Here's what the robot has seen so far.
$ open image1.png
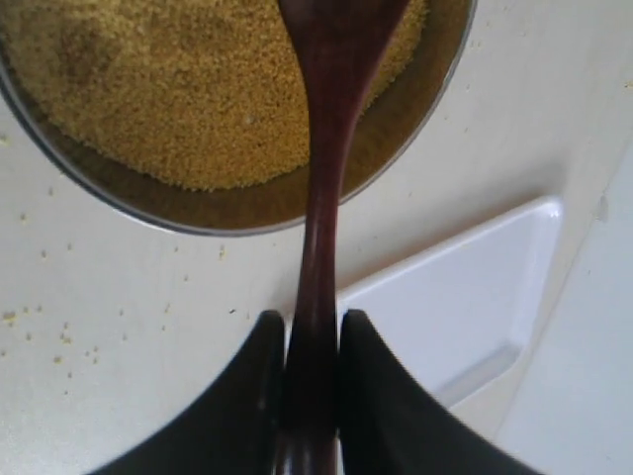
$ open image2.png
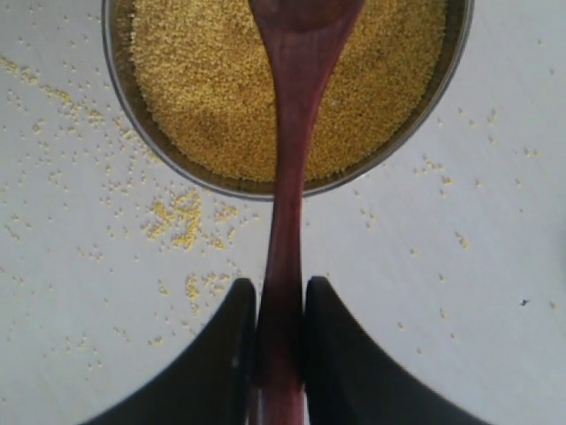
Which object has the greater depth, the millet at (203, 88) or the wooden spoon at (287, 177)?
the millet
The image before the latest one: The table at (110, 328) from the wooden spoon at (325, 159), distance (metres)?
0.159 m
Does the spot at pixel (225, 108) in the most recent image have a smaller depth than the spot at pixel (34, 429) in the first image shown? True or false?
true
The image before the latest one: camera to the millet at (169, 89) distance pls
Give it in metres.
0.141 m
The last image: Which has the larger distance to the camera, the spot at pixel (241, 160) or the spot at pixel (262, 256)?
the spot at pixel (262, 256)
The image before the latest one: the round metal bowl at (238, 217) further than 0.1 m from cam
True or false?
true
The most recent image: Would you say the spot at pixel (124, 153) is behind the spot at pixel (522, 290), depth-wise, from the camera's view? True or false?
true
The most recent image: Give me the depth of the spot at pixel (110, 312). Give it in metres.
0.260 m
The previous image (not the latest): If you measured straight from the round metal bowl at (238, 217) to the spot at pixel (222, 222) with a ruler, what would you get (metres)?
0.007 m
